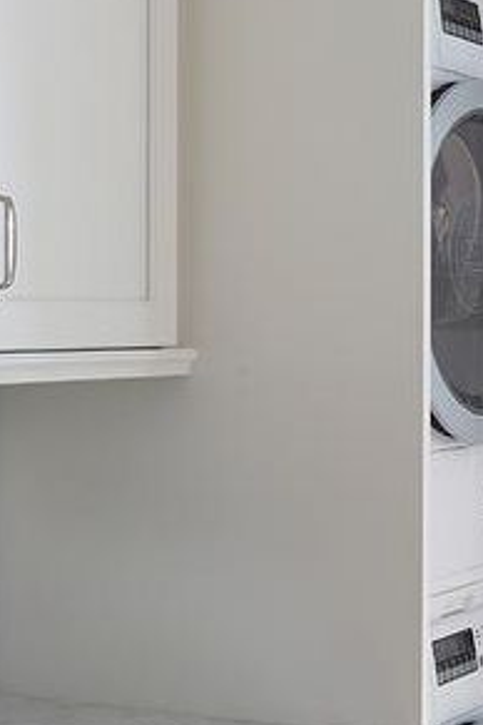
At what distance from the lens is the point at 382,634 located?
2369 millimetres

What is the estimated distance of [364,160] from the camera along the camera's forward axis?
2.39m

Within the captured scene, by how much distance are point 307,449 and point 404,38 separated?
0.49m

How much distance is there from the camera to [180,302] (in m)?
2.50

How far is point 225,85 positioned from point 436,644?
0.76 metres

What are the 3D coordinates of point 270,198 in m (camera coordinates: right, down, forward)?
(0.03, -0.19, 2.45)

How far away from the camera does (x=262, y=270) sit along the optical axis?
96.6 inches

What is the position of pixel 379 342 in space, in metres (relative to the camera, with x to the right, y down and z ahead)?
(0.16, -0.02, 2.38)

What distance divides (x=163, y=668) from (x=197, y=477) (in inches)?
9.6

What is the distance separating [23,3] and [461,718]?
109 centimetres

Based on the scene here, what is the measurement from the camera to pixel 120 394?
2539mm

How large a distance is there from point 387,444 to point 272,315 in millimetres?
214

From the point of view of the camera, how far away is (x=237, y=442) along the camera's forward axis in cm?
247

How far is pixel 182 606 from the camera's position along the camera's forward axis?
250 cm

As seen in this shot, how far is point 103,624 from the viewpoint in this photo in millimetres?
2547

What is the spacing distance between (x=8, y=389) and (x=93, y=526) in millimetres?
212

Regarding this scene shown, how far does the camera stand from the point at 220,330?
8.13 feet

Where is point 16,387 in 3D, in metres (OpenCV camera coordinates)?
(-0.29, 0.03, 2.62)
